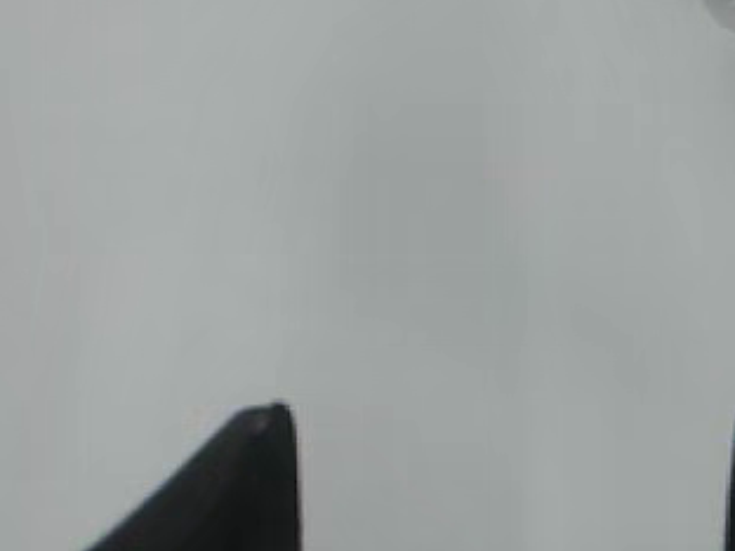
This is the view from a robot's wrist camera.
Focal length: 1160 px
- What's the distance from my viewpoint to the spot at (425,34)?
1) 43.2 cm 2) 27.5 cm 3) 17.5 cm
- 1
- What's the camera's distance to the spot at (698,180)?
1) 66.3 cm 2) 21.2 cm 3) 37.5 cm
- 3
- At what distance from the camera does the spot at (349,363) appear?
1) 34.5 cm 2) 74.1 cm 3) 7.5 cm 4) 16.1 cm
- 1
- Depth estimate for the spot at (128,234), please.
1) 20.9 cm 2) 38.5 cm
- 2
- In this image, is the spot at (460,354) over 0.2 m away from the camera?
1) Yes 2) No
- 1
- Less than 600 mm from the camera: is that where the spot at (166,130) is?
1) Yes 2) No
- 1
